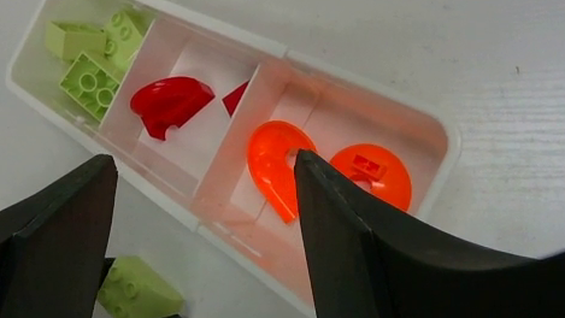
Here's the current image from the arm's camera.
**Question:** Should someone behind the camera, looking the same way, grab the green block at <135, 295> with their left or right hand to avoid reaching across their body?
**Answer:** Left.

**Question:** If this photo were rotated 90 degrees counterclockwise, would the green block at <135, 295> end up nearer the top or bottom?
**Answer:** Bottom.

